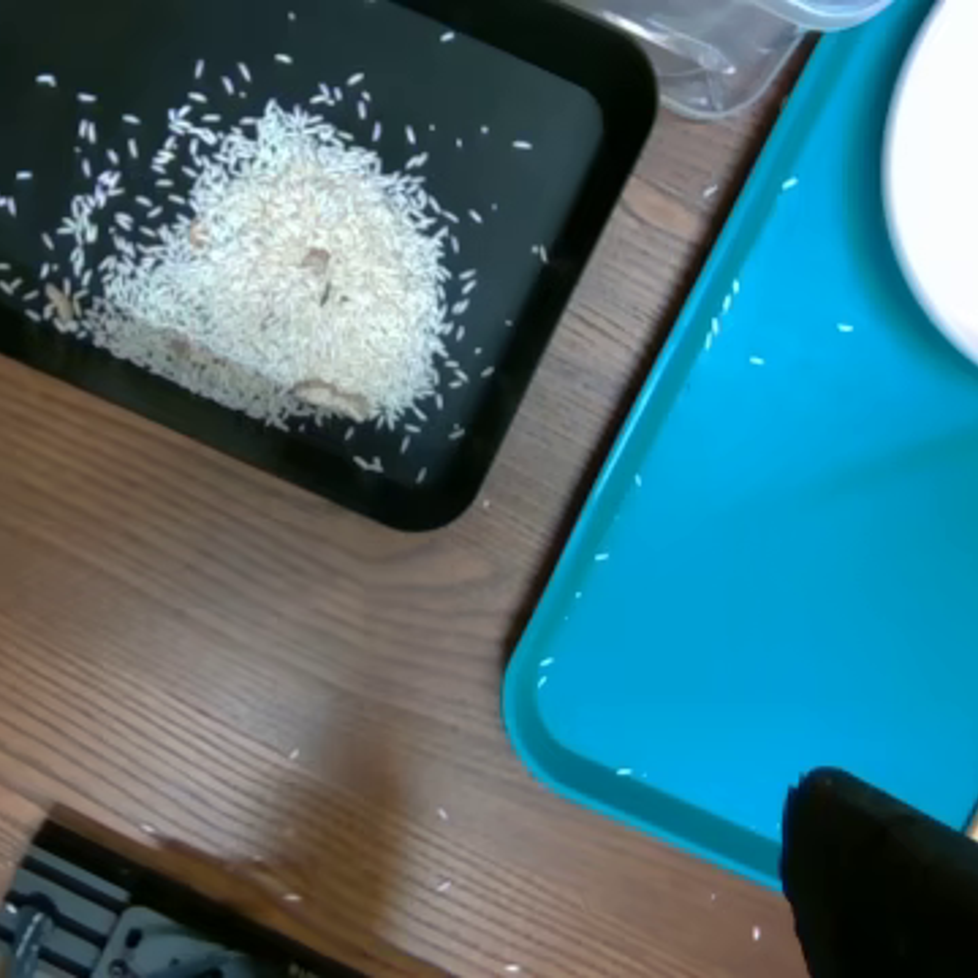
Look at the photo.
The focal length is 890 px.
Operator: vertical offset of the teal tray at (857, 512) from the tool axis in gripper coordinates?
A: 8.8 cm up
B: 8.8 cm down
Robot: B
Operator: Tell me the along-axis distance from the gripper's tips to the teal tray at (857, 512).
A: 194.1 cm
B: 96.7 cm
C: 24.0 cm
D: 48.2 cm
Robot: C
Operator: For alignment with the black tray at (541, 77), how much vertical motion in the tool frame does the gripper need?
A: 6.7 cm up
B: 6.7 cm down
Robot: A
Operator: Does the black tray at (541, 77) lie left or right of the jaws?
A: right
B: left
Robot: A
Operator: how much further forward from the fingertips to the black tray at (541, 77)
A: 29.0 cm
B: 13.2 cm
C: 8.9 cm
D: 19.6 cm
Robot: A
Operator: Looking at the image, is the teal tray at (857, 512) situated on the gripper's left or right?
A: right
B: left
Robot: A
